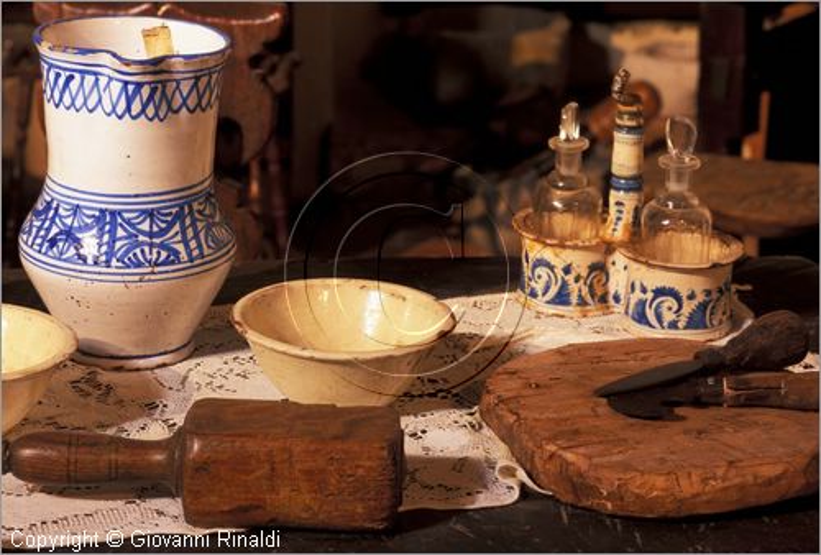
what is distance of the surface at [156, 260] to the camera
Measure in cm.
183.5 centimetres.
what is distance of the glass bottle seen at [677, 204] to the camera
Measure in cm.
194.8 centimetres.
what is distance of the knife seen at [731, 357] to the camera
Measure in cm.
176.3 centimetres.
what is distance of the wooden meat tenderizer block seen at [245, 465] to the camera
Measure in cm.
162.6 centimetres.
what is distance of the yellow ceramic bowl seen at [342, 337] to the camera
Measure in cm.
188.9 centimetres.
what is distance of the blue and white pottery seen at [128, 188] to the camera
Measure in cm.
182.6 centimetres.
